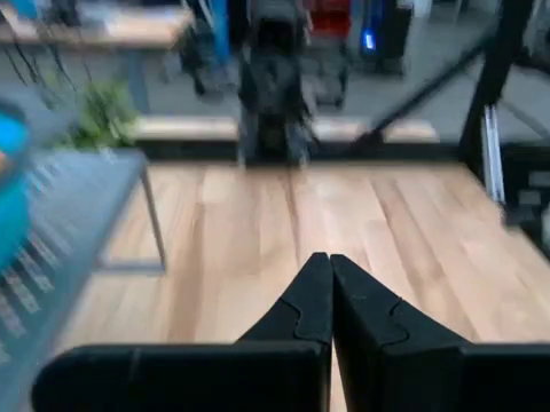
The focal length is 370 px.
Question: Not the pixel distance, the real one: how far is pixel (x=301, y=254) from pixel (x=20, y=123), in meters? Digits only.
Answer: 0.324

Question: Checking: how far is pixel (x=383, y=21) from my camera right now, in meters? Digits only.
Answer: 3.592

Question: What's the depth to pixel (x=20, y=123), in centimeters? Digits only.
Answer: 25.8

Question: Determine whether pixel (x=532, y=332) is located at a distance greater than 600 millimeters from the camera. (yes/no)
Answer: no

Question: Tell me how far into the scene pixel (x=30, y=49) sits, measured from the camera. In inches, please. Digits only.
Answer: 73.5

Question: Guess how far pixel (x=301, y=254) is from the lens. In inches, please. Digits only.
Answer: 18.8

